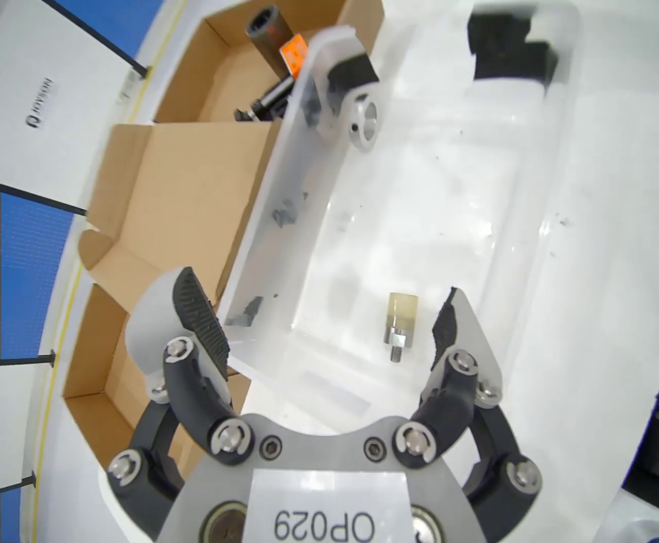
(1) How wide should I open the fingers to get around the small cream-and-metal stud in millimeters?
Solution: Approximately 24 millimetres.
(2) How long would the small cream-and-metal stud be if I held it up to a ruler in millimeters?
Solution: Best guess, 61 millimetres.
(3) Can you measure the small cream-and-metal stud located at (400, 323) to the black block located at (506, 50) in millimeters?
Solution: Somewhere around 222 millimetres.
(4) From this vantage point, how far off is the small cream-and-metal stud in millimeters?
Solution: It's about 213 millimetres away.
